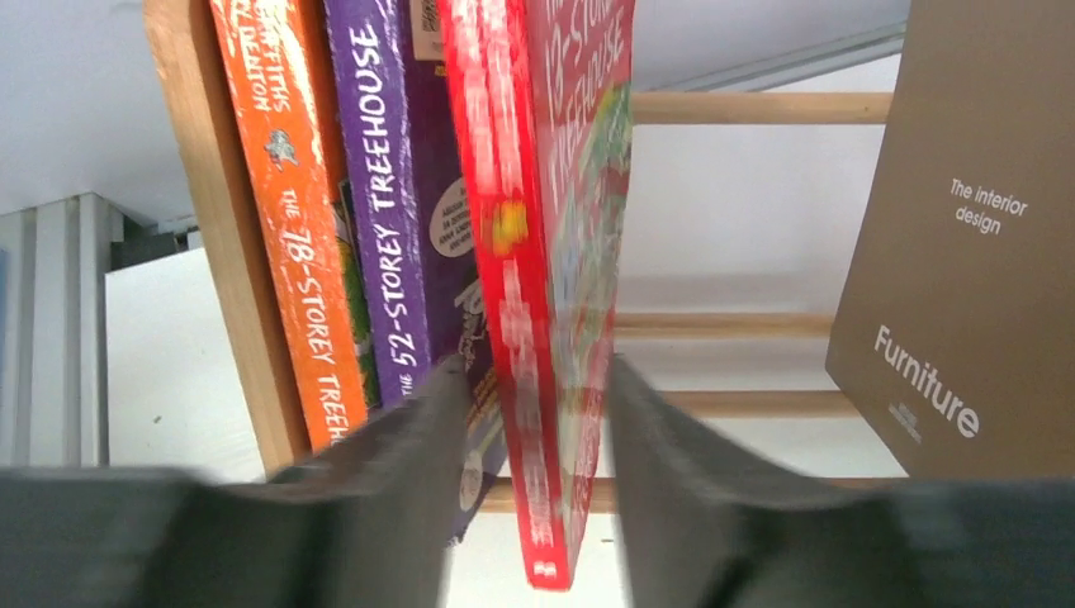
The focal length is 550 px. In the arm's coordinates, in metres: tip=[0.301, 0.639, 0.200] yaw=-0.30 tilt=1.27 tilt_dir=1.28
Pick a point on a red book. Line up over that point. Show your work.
Red book: pixel (545, 253)
Where the gripper would land: (536, 366)
Offset right in the image ≈ 0.003 m
Offset up in the image ≈ 0.013 m
Image right, in the arm's axes = (cos(yaw), sin(yaw)) = (cos(-0.30), sin(-0.30)) = (0.955, -0.296)
Image up, in the arm's axes = (-sin(yaw), cos(yaw)) = (0.296, 0.955)
Move = offset right × image right + offset up × image up = 0.003 × (0.955, -0.296) + 0.013 × (0.296, 0.955) = (0.007, 0.012) m
Target = tip + move = (0.301, 0.639) + (0.007, 0.012) = (0.308, 0.651) m
Length of the move = √(0.007² + 0.012²) = 0.014 m
Already lined up (within 0.02 m)? 0.014 < 0.02, so yes
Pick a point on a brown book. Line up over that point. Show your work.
Brown book: pixel (976, 228)
Where the gripper would land: (536, 366)
Offset right in the image ≈ 0.163 m
Offset up in the image ≈ 0.060 m
Image right, in the arm's axes = (cos(yaw), sin(yaw)) = (cos(-0.30), sin(-0.30)) = (0.955, -0.296)
Image up, in the arm's axes = (-sin(yaw), cos(yaw)) = (0.296, 0.955)
Move = offset right × image right + offset up × image up = 0.163 × (0.955, -0.296) + 0.060 × (0.296, 0.955) = (0.173, 0.009) m
Target = tip + move = (0.301, 0.639) + (0.173, 0.009) = (0.474, 0.648) m
Length of the move = √(0.173² + 0.009²) = 0.173 m
Already lined up (within 0.02 m)? 0.173 ≥ 0.02, so no
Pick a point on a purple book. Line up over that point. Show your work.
Purple book: pixel (394, 190)
Where the gripper would land: (536, 366)
Offset right in the image ≈ -0.038 m
Offset up in the image ≈ 0.044 m
Image right, in the arm's axes = (cos(yaw), sin(yaw)) = (cos(-0.30), sin(-0.30)) = (0.955, -0.296)
Image up, in the arm's axes = (-sin(yaw), cos(yaw)) = (0.296, 0.955)
Move = offset right × image right + offset up × image up = -0.038 × (0.955, -0.296) + 0.044 × (0.296, 0.955) = (-0.023, 0.053) m
Target = tip + move = (0.301, 0.639) + (-0.023, 0.053) = (0.278, 0.692) m
Length of the move = √((-0.023)² + 0.053²) = 0.058 m
Already lined up (within 0.02 m)? 0.058 ≥ 0.02, so no
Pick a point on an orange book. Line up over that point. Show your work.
Orange book: pixel (285, 215)
Where the gripper would land: (536, 366)
Offset right in the image ≈ -0.070 m
Offset up in the image ≈ 0.039 m
Image right, in the arm's axes = (cos(yaw), sin(yaw)) = (cos(-0.30), sin(-0.30)) = (0.955, -0.296)
Image up, in the arm's axes = (-sin(yaw), cos(yaw)) = (0.296, 0.955)
Move = offset right × image right + offset up × image up = -0.070 × (0.955, -0.296) + 0.039 × (0.296, 0.955) = (-0.055, 0.058) m
Target = tip + move = (0.301, 0.639) + (-0.055, 0.058) = (0.246, 0.697) m
Length of the move = √((-0.055)² + 0.058²) = 0.080 m
Already lined up (within 0.02 m)? 0.080 ≥ 0.02, so no
